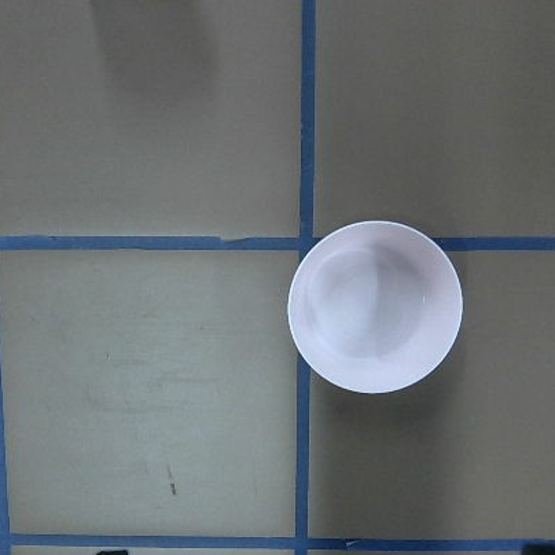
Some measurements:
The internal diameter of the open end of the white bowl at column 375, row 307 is 109 millimeters.
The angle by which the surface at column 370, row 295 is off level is 2°.
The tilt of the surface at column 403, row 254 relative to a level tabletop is 53°.
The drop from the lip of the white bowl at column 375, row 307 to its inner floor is 39 millimeters.
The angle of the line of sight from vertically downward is 6°.
